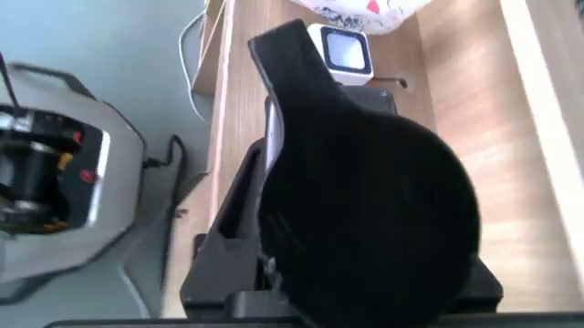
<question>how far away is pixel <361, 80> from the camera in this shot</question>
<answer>50.9 centimeters or so.</answer>
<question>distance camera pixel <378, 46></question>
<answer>64.6 centimeters from the camera.</answer>
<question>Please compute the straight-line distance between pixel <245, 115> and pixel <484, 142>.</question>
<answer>Approximately 44.6 centimeters.</answer>
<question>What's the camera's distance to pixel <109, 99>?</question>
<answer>Pixel <109, 99> sits about 102.1 centimeters away.</answer>
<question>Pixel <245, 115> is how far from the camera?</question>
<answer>It's 44.7 centimeters away.</answer>
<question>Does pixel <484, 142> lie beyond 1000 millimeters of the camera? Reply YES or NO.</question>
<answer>NO</answer>
